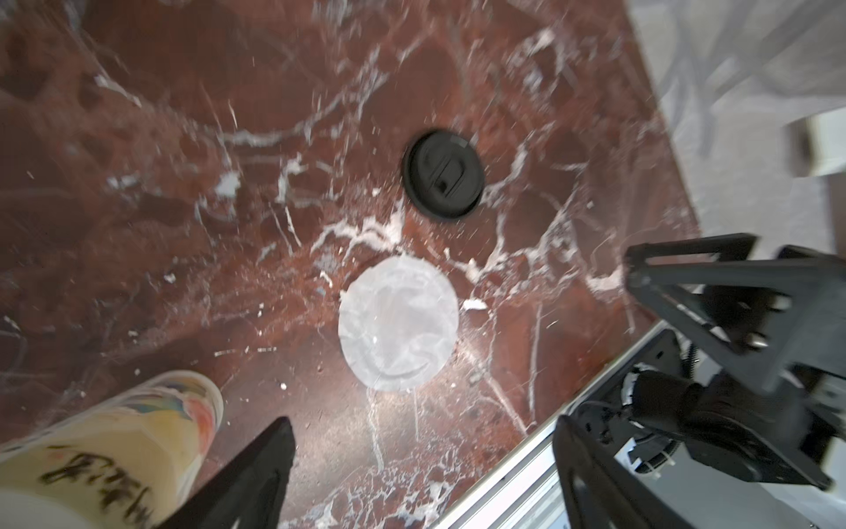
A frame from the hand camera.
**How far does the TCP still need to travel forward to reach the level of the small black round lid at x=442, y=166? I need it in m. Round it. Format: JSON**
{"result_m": 0.23}

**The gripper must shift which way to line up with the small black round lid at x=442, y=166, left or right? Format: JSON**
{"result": "right"}

